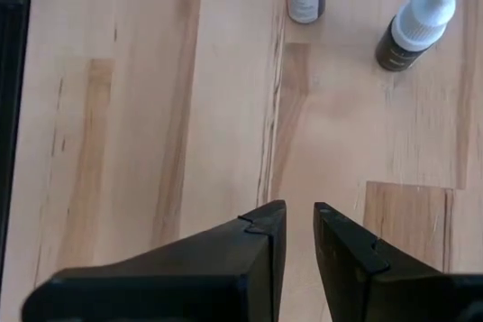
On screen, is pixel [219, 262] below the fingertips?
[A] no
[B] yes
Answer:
B
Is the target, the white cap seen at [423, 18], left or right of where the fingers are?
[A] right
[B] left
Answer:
A
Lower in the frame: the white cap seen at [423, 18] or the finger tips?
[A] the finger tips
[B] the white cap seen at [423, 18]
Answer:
A
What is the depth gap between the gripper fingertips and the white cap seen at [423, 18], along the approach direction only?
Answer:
0.011 metres
